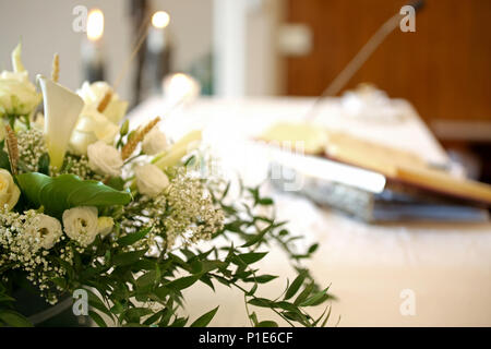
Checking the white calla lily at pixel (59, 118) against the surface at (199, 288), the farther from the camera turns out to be the surface at (199, 288).
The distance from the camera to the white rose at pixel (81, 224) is 102.8 centimeters.
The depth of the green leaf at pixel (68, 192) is 101.7 centimeters.
